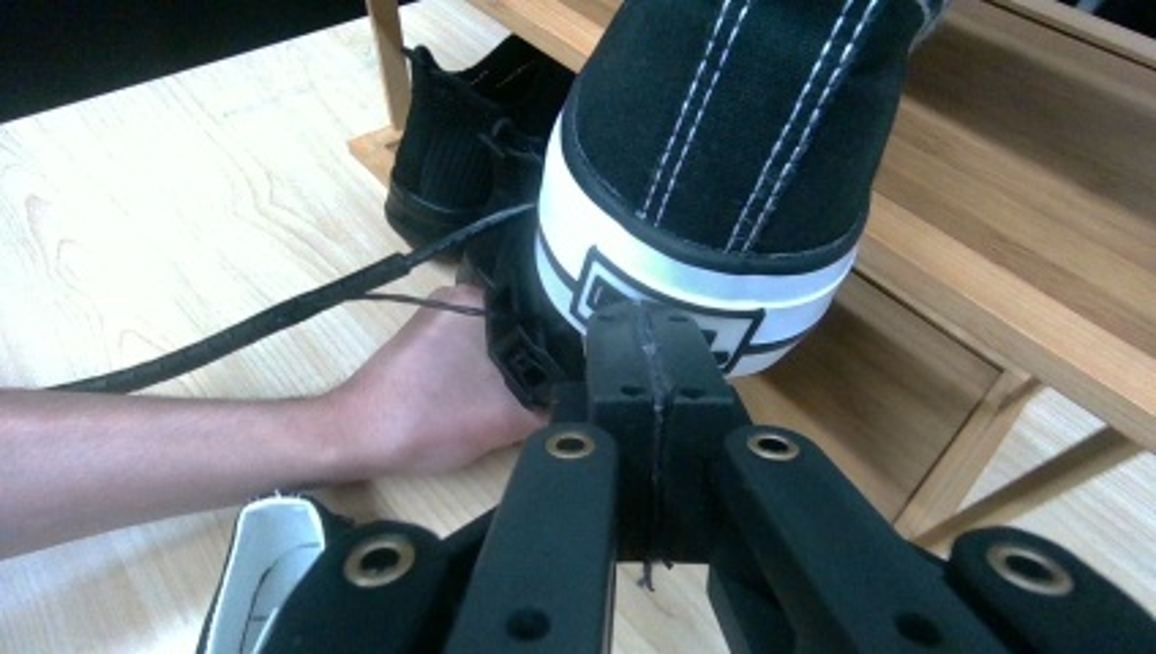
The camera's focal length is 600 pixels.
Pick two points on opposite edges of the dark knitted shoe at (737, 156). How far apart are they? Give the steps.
Actual span ≈ 8.0 cm
Edge pixels: (568, 98), (867, 202)
Apparent span = sqrt((867 - 568)^2 + (202 - 98)^2) = 317 px
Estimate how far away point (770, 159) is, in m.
0.130
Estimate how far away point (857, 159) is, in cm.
13.3
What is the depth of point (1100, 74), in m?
0.252
